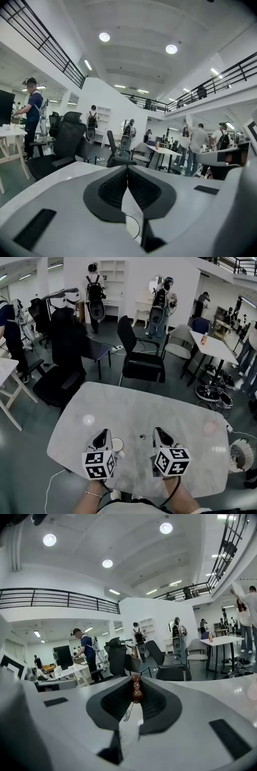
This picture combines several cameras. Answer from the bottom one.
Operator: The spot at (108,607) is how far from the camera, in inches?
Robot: Around 171.3 in.
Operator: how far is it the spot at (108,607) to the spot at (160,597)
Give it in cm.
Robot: 369.8 cm
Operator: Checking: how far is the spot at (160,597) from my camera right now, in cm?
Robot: Roughly 469.4 cm.
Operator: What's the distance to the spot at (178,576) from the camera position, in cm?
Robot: 416.8 cm or so.
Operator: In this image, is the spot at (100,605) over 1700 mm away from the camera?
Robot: Yes
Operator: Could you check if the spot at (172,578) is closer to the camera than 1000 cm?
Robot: Yes
